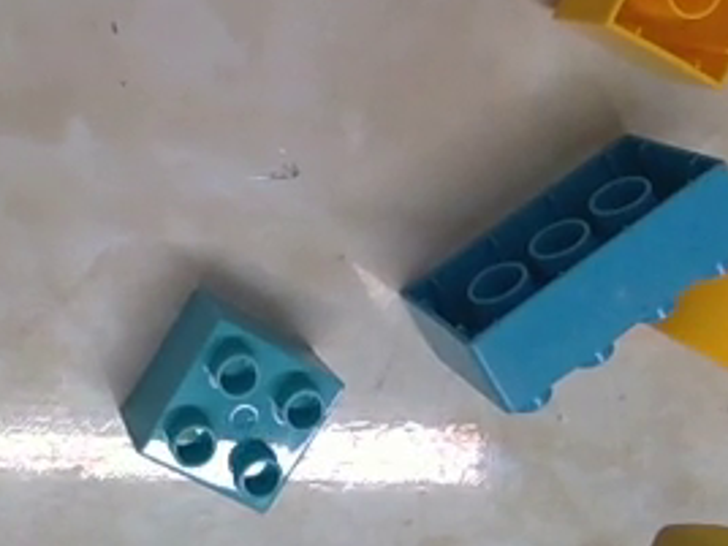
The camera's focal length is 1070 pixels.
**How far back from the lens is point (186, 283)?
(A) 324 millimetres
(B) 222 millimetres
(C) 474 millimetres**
(B)

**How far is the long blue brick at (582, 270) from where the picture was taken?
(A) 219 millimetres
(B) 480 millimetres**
(A)

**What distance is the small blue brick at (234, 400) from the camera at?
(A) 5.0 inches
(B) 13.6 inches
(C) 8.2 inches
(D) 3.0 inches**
(C)

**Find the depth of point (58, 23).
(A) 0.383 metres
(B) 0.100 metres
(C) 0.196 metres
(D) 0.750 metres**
(C)

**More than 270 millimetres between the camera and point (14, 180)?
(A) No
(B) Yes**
(A)

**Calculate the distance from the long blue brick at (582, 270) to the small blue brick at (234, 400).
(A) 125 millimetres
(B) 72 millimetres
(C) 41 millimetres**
(B)

